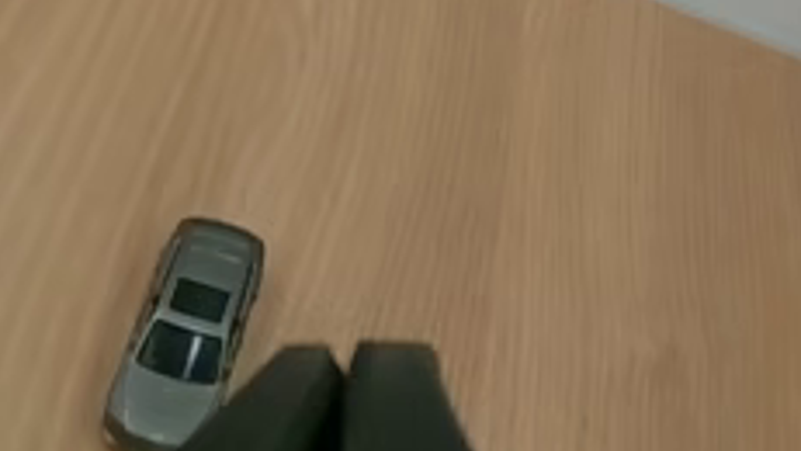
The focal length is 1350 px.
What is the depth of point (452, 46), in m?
0.464
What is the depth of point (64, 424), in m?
0.320
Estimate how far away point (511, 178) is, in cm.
43.4
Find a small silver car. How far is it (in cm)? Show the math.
Position in the image: (168, 383)
Endpoints: (135, 323), (235, 362)
Size in pixels = sqrt((235 - 135)^2 + (362 - 323)^2) = 107 px
Actual size: about 2.6 cm
Depth = focal length * actual size / size in pixels = 1350 * 2.6 / 107 = 32.8 cm
